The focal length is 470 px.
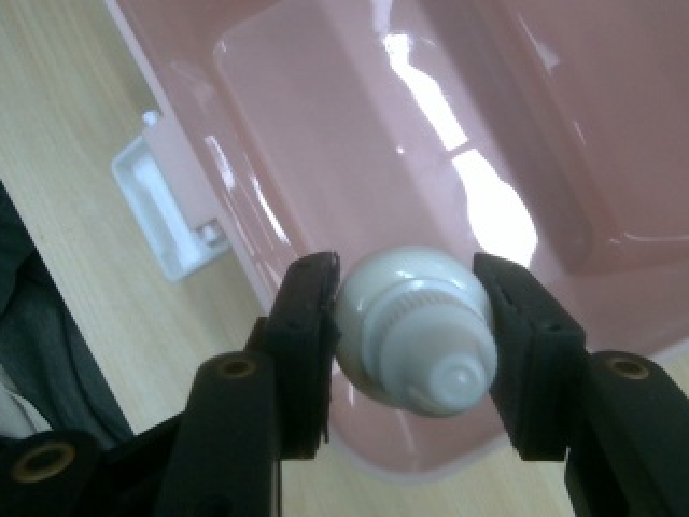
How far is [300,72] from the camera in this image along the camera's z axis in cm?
25.7

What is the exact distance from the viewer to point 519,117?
25.4 centimetres

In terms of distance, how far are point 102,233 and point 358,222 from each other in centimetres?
14.3

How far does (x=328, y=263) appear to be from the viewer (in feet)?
0.323

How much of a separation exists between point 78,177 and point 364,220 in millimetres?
161

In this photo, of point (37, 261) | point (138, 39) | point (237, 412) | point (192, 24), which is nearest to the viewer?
point (237, 412)

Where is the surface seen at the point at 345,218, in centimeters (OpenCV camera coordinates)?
(0.1, -2.2, 25.9)

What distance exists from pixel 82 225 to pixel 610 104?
276 millimetres

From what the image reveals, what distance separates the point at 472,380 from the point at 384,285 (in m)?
0.023

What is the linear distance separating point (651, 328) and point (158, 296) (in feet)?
0.767

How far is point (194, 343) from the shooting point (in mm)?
264

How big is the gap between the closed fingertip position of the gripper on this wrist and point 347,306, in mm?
29

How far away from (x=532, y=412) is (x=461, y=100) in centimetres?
21.6

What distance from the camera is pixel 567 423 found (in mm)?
73

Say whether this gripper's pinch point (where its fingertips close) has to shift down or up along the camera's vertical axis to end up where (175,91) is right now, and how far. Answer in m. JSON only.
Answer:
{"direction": "up", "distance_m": 0.060}

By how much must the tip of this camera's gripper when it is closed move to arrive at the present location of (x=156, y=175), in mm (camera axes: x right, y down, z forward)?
(-74, -34, 43)

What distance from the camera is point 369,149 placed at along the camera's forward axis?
0.846ft

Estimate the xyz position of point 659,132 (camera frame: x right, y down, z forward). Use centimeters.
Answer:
(12.7, -5.1, 18.3)

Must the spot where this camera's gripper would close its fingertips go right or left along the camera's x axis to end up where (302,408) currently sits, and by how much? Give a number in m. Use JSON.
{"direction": "left", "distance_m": 0.019}

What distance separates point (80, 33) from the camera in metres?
0.262

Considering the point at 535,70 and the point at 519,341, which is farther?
the point at 535,70

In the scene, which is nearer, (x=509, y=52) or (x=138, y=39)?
(x=138, y=39)

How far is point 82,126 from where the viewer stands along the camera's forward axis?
0.263 metres

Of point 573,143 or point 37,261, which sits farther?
point 37,261

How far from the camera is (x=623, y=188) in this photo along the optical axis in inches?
8.73

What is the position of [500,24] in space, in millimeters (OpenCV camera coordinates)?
(84, -125, 247)

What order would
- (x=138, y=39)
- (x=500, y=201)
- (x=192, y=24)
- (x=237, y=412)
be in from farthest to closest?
1. (x=500, y=201)
2. (x=192, y=24)
3. (x=138, y=39)
4. (x=237, y=412)
